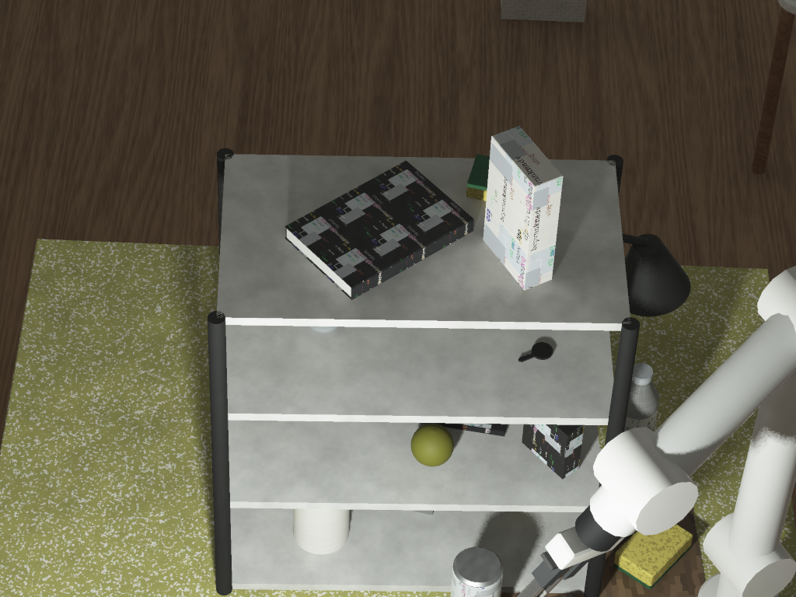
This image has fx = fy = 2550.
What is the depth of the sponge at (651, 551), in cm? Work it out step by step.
Actual size ≈ 10.1 cm
Edge pixels: (628, 575), (677, 525)
Size in the image = sqrt((677 - 628)^2 + (575 - 525)^2) = 70 px
Depth = focal length * actual size / size in the image = 2550 * 10.1 / 70 = 367.9 cm
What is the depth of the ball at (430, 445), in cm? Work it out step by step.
Actual size ≈ 5.6 cm
Edge pixels: (410, 445), (453, 445)
Size in the image = 453 - 410 = 43 px
Depth = focal length * actual size / size in the image = 2550 * 5.6 / 43 = 332.1 cm
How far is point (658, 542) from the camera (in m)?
3.49
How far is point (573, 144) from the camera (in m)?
5.23
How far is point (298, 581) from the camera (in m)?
3.44
